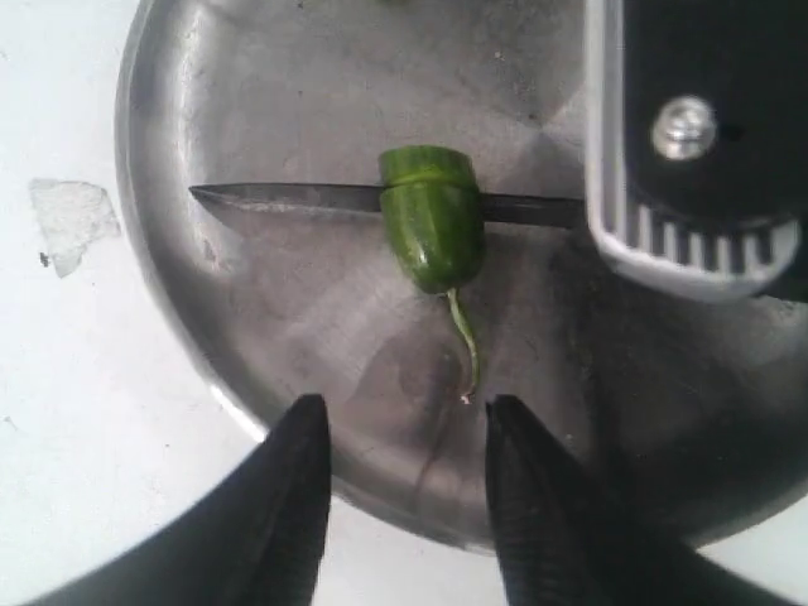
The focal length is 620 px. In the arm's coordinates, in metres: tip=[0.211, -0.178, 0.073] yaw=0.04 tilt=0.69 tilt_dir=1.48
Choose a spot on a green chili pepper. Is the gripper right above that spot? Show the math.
Green chili pepper: at (434, 229)
Spot straight below the gripper: (388, 454)
Offset right in the image ≈ 0.009 m
Offset up in the image ≈ 0.053 m
Image right, in the arm's axes = (cos(yaw), sin(yaw)) = (cos(0.04), sin(0.04)) = (0.999, 0.040)
Image up, in the arm's axes = (-sin(yaw), cos(yaw)) = (-0.040, 0.999)
Move = offset right × image right + offset up × image up = 0.009 × (0.999, 0.040) + 0.053 × (-0.040, 0.999) = (0.007, 0.053) m
Goal = tip + move = (0.211, -0.178) + (0.007, 0.053) = (0.218, -0.125) m
Length of the move = √(0.007² + 0.053²) = 0.053 m
Lined up (within 0.02 m)? 0.053 ≥ 0.02, so no
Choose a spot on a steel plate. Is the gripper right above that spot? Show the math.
Steel plate: at (164, 251)
Spot straight below the gripper: (388, 454)
Offset right in the image ≈ -0.065 m
Offset up in the image ≈ 0.056 m
Image right, in the arm's axes = (cos(yaw), sin(yaw)) = (cos(0.04), sin(0.04)) = (0.999, 0.040)
Image up, in the arm's axes = (-sin(yaw), cos(yaw)) = (-0.040, 0.999)
Move = offset right × image right + offset up × image up = -0.065 × (0.999, 0.040) + 0.056 × (-0.040, 0.999) = (-0.067, 0.053) m
Goal = tip + move = (0.211, -0.178) + (-0.067, 0.053) = (0.144, -0.125) m
Length of the move = √((-0.067)² + 0.053²) = 0.085 m
Lined up (within 0.02 m)? 0.085 ≥ 0.02, so no
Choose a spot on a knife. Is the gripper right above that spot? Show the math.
Knife: at (278, 198)
Spot straight below the gripper: (388, 454)
Offset right in the image ≈ -0.034 m
Offset up in the image ≈ 0.075 m
Image right, in the arm's axes = (cos(yaw), sin(yaw)) = (cos(0.04), sin(0.04)) = (0.999, 0.040)
Image up, in the arm's axes = (-sin(yaw), cos(yaw)) = (-0.040, 0.999)
Move = offset right × image right + offset up × image up = -0.034 × (0.999, 0.040) + 0.075 × (-0.040, 0.999) = (-0.037, 0.074) m
Goal = tip + move = (0.211, -0.178) + (-0.037, 0.074) = (0.174, -0.104) m
Length of the move = √((-0.037)² + 0.074²) = 0.083 m
Lined up (within 0.02 m)? 0.083 ≥ 0.02, so no
